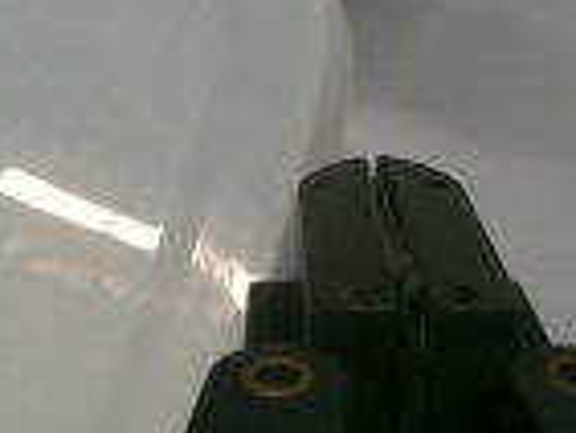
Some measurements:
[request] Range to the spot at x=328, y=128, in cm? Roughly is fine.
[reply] 18 cm
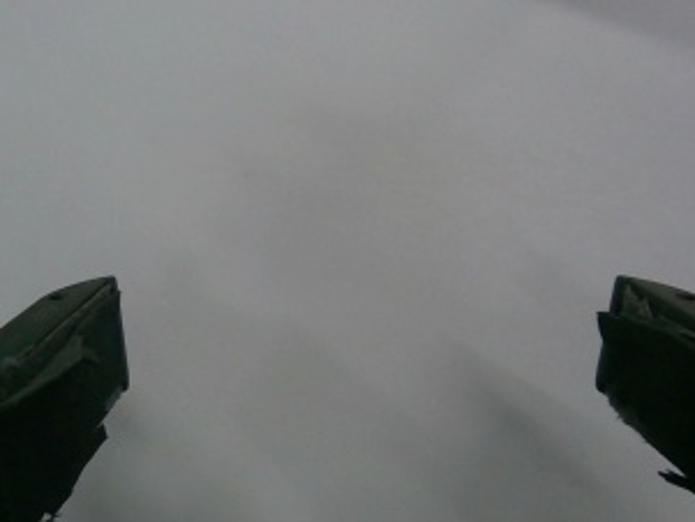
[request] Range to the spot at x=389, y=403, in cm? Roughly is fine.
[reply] 13 cm
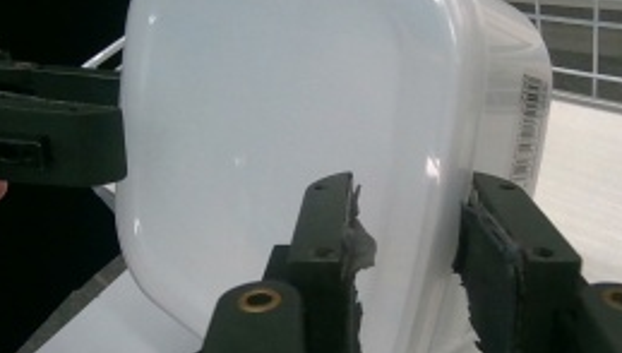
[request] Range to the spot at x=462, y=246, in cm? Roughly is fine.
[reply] 10 cm
